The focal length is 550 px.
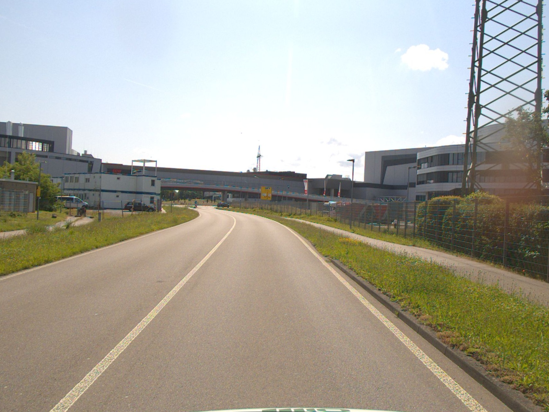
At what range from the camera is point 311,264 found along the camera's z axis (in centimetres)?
1443

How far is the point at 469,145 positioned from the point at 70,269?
23159 mm

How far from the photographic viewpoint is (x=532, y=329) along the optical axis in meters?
6.36

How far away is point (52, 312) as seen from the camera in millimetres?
7711

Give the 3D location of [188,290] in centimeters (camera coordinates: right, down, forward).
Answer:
(-153, 144, 988)

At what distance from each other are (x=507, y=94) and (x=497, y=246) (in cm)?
1745

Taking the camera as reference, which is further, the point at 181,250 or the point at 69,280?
the point at 181,250

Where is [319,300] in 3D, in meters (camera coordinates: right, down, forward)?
(0.73, 1.47, 9.08)

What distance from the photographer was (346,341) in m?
6.32

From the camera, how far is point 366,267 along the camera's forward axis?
12456 millimetres

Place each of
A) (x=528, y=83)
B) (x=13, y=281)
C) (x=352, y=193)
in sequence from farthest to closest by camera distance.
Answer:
(x=352, y=193) → (x=528, y=83) → (x=13, y=281)

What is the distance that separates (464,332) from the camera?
19.8 ft

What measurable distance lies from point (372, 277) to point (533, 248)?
6506mm

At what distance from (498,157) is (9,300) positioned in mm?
25069

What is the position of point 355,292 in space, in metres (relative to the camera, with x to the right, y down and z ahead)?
(1.46, 1.47, 9.95)

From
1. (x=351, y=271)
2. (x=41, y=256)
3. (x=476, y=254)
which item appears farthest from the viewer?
(x=476, y=254)

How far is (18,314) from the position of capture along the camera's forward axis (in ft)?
25.0

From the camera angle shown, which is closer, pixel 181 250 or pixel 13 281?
pixel 13 281

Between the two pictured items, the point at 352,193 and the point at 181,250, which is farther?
the point at 352,193

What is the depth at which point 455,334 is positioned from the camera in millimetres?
6147

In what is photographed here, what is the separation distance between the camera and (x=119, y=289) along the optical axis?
386 inches

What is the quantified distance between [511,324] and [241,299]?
13.8ft

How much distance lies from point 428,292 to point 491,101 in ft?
86.6
